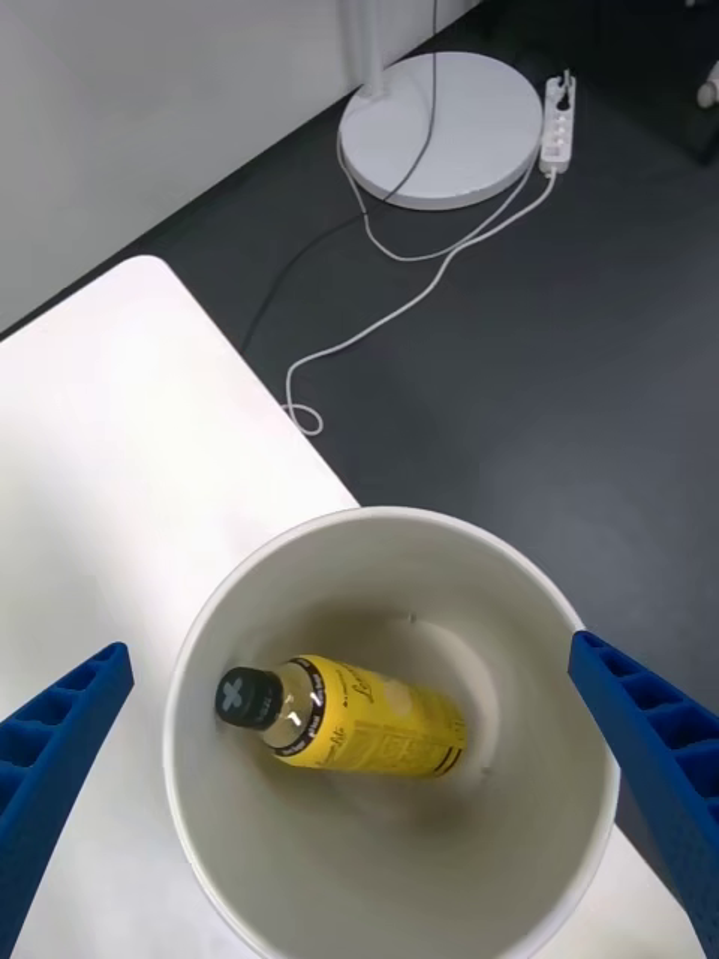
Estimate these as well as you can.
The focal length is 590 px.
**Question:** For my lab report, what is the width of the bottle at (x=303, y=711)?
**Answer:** It's about 5.9 centimetres across.

